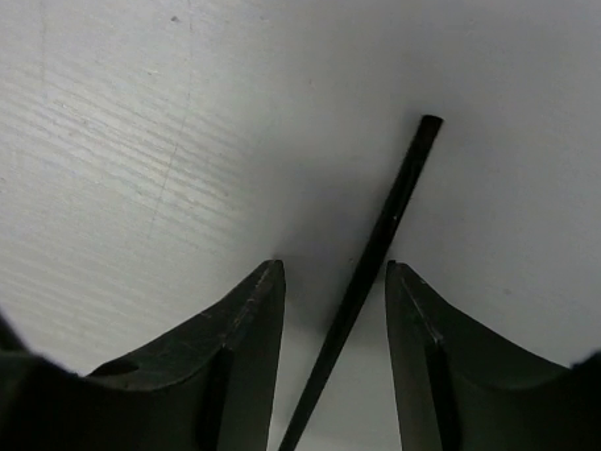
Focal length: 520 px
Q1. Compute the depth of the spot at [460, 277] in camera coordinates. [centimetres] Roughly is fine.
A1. 15 cm

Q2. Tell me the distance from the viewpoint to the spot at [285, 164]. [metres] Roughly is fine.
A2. 0.14 m

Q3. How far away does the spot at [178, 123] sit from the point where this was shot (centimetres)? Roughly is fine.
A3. 13 cm

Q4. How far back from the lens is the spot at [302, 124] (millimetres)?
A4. 132 mm

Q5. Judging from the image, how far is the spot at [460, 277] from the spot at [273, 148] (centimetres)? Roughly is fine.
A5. 7 cm

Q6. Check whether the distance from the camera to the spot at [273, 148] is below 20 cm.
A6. yep

